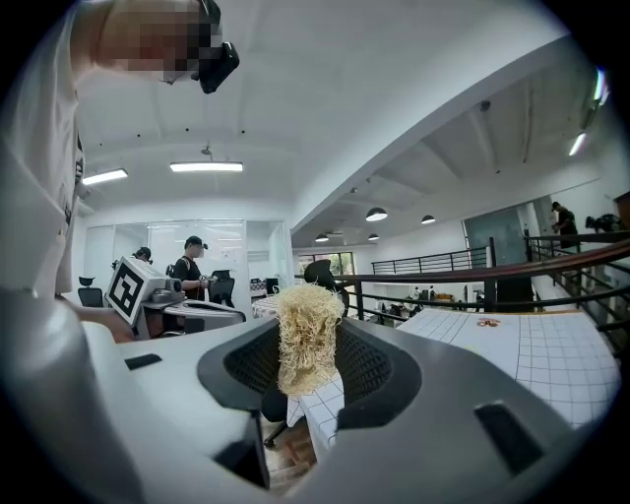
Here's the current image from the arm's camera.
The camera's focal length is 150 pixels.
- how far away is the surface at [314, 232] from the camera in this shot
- About 654.8cm
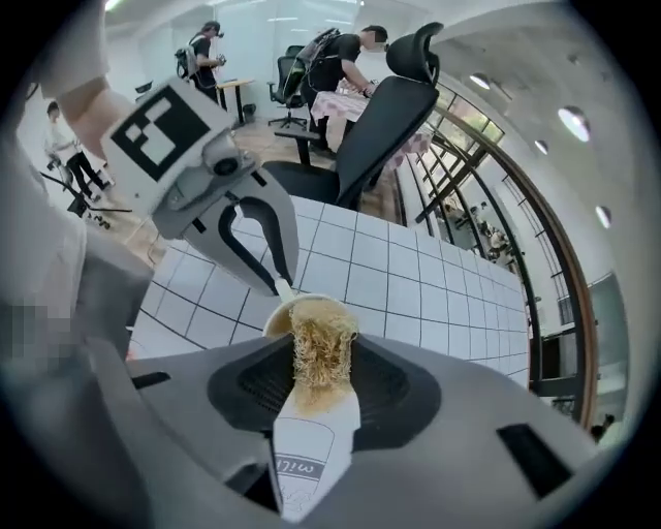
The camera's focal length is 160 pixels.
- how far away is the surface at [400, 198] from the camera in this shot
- About 149.7cm
